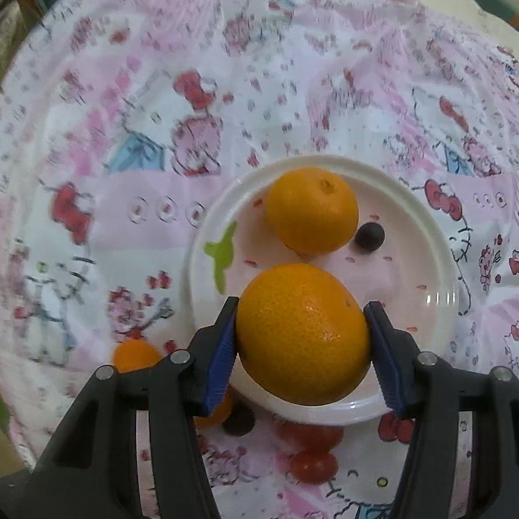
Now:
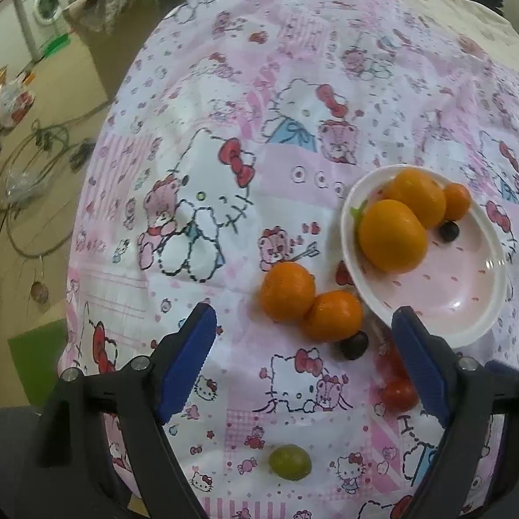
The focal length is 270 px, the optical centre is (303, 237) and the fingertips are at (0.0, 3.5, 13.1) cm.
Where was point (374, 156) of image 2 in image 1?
[250, 151]
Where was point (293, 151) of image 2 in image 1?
[134, 178]
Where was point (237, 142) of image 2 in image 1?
[71, 187]
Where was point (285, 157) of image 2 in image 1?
[123, 190]
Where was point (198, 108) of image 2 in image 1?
[39, 152]
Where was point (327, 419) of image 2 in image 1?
[230, 492]
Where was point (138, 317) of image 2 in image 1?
[29, 405]
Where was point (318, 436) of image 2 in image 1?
[226, 507]
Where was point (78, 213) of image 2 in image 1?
out of view
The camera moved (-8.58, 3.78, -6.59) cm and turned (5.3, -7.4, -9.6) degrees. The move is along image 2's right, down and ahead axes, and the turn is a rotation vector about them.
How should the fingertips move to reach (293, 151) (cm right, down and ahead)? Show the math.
In image 1: (134, 178)
Lens distortion: too large to triangulate
Depth: about 25.5 cm
Right of the camera: about -0.9 cm
Down from the camera: about -8.5 cm
From the fingertips = (right, down, depth) - fingertips = (-0.9, -8.5, 25.5) - (0.0, 3.5, 13.1) = (-0.9, -12.0, 12.4) cm
Would the fingertips close on that exact spot? no
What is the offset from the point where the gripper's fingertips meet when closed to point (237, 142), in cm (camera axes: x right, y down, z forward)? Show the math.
In image 1: (71, 187)
Lens distortion: too large to triangulate
Depth: about 23.7 cm
Right of the camera: about -6.1 cm
Down from the camera: about -8.9 cm
From the fingertips = (right, down, depth) - fingertips = (-6.1, -8.9, 23.7) - (0.0, 3.5, 13.1) = (-6.1, -12.4, 10.6) cm
Would the fingertips close on that exact spot? no
